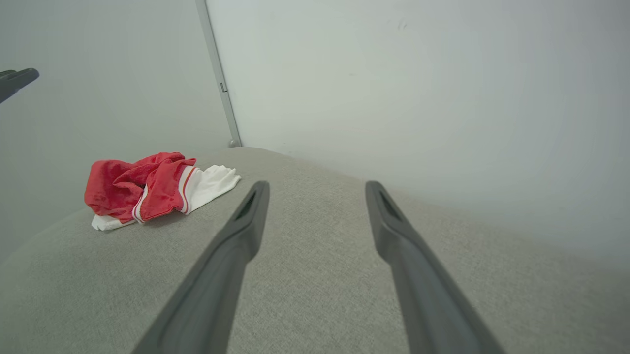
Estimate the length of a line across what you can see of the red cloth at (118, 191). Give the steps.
Physical size ≈ 14.2 cm
Edges: (84, 196), (179, 183)
Size in pixels = √((179 − 84)² + (196 − 183)²) = 96 px
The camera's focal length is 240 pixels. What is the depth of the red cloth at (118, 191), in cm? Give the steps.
Distance from the camera = focal length × physical size / size in pixels = 240 × 14.2 / 96 = 35.5 cm
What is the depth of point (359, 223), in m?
0.34
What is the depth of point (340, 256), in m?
0.28
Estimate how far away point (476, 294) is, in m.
0.23
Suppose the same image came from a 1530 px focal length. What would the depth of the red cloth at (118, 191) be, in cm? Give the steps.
Distance from the camera = focal length × physical size / size in pixels = 1530 × 14.2 / 96 = 226.3 cm
